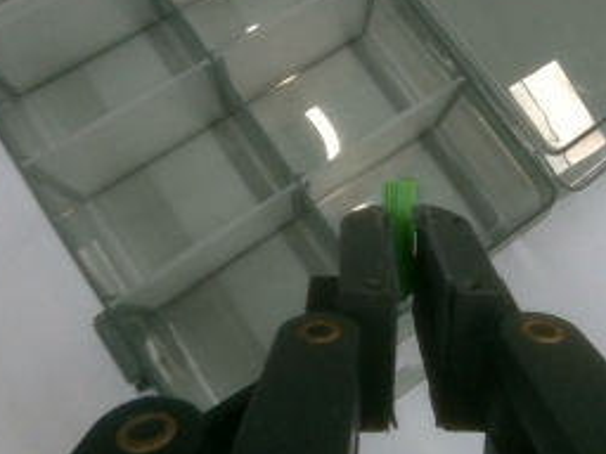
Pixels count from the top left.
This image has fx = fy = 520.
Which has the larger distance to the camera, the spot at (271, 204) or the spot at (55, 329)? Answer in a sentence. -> The spot at (55, 329) is the more distant one.
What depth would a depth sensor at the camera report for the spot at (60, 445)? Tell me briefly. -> Approximately 0.179 m.
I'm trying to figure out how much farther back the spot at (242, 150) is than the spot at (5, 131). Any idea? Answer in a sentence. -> The spot at (242, 150) is farther by 0.036 m.
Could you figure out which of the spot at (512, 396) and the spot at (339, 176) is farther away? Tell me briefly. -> The spot at (339, 176), I'd say.
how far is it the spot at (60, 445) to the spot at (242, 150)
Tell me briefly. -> roughly 0.118 m
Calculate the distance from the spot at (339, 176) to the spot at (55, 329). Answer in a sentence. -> The distance is about 0.111 m.
